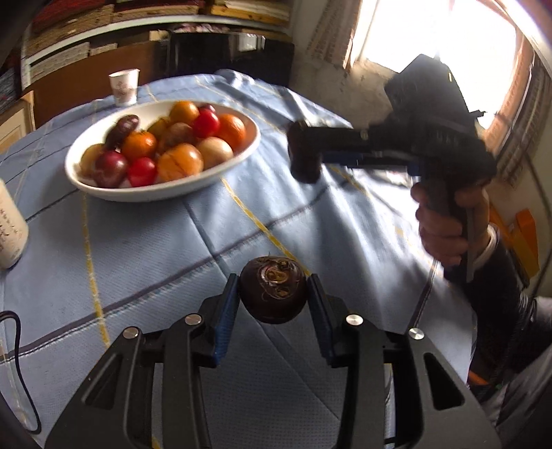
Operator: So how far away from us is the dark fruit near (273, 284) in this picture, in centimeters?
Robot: 10.7
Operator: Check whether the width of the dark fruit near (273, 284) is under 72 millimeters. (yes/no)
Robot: Yes.
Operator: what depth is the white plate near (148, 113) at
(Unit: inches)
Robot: 10.8
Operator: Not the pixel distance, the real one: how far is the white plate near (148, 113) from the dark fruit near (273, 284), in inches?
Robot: 13.7
